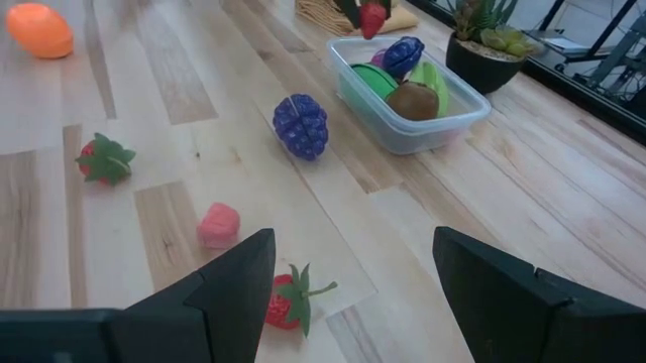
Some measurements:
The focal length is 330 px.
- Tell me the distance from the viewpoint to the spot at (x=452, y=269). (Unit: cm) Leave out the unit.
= 9.3
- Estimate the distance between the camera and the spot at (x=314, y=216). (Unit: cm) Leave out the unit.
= 26.8
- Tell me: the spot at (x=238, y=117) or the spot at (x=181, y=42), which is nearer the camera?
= spot at (x=238, y=117)
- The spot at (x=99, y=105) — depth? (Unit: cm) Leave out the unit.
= 32.2
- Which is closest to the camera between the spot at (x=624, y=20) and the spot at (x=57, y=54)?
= spot at (x=57, y=54)
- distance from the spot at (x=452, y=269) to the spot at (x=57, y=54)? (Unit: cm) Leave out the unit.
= 45.8
